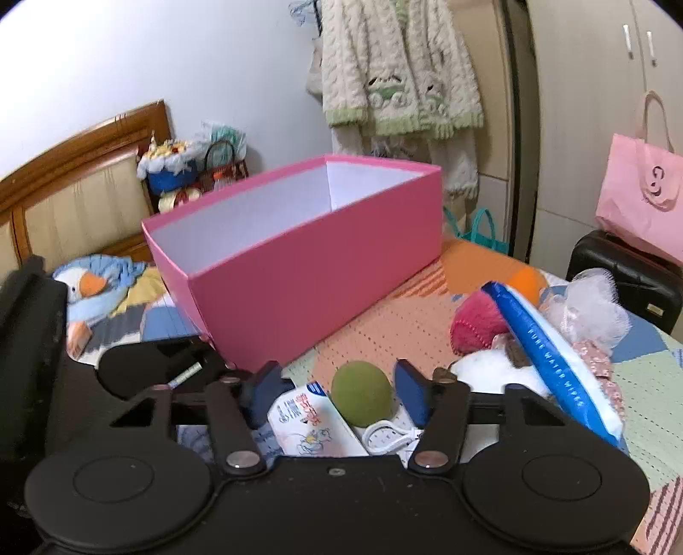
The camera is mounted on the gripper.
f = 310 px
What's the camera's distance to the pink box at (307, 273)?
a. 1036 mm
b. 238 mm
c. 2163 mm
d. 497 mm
b

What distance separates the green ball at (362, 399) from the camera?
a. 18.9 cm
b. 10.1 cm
a

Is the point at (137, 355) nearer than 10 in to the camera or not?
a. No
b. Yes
b

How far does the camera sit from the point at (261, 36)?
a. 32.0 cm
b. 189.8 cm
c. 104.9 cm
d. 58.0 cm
c

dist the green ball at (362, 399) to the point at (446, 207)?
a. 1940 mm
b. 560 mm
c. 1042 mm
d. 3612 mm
c

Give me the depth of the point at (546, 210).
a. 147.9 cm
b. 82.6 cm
b

